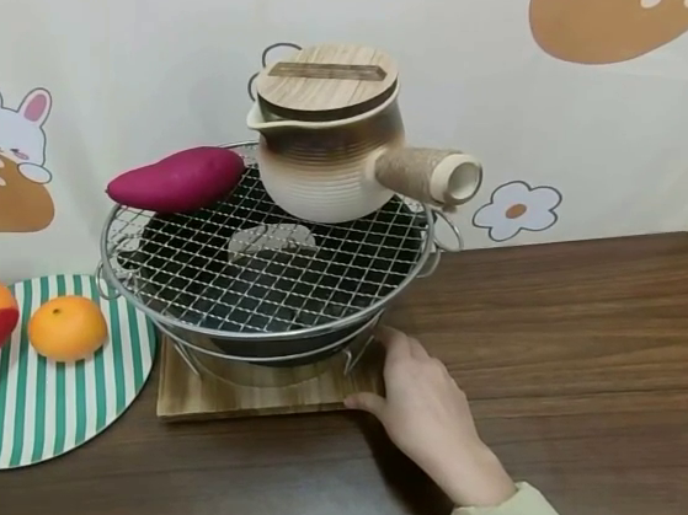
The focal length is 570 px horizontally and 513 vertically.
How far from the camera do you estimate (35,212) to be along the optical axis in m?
0.522

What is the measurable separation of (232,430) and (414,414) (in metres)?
0.173

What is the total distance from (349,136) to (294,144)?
1.55 inches

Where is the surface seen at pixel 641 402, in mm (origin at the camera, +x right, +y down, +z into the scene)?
(254, 140, 544)

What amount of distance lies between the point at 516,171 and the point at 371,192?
0.817 feet

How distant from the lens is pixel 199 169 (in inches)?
17.43

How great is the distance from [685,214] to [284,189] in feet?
1.591

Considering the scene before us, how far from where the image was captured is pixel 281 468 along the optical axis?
48.2cm

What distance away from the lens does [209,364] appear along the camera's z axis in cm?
51.9

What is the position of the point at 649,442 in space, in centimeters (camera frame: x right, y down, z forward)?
(24.8, 17.0, 51.7)

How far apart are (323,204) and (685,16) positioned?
321mm

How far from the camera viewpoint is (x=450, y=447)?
0.403 meters

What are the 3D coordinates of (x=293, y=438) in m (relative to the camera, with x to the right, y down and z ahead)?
(-0.044, 0.178, 0.502)

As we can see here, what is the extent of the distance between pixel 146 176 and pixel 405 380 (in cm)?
26.7

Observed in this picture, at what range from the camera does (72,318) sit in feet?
1.704

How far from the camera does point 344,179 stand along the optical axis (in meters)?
0.416

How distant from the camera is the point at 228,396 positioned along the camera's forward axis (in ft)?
1.624

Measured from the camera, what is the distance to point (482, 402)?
21.15 inches
